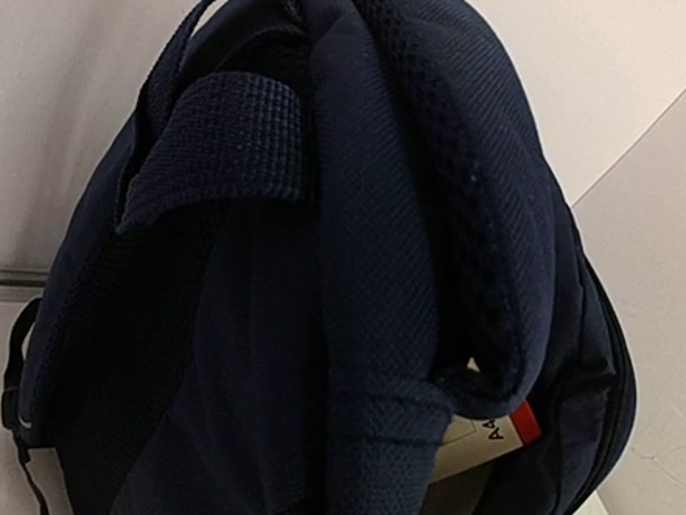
> From pixel (663, 325), how far is pixel (203, 123)?
Options: 328.2 cm | 85.9 cm | 168.0 cm | 641.3 cm
85.9 cm
> What's the depth of pixel (663, 325) in this frame?
Options: 44.8 cm | 74.8 cm
74.8 cm
> What's the distance from my viewpoint to pixel (447, 321)?
Options: 13.6 cm | 23.5 cm | 7.9 cm | 4.5 cm
7.9 cm
> How far does pixel (2, 91) sit from pixel (441, 282)?
Options: 325.9 cm | 163.9 cm | 41.4 cm | 82.4 cm
41.4 cm
> Tell which is farther away: pixel (604, 497) or pixel (203, 123).
Options: pixel (604, 497) | pixel (203, 123)
pixel (604, 497)
